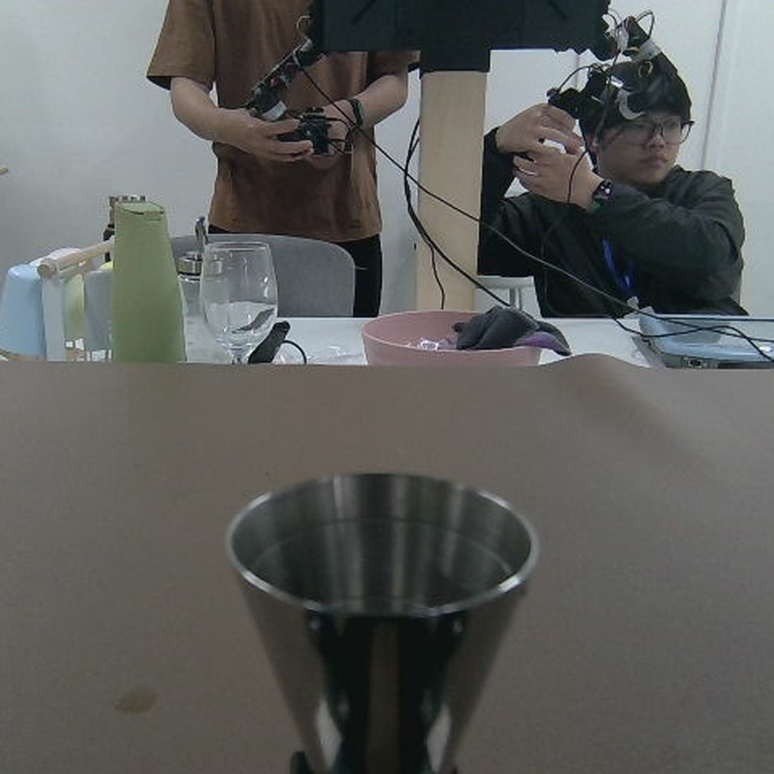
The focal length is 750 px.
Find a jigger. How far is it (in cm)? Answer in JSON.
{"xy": [384, 579], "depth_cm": 14.6}
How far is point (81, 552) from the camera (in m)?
0.35
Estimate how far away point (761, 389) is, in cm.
57.8
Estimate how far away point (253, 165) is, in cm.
156.7
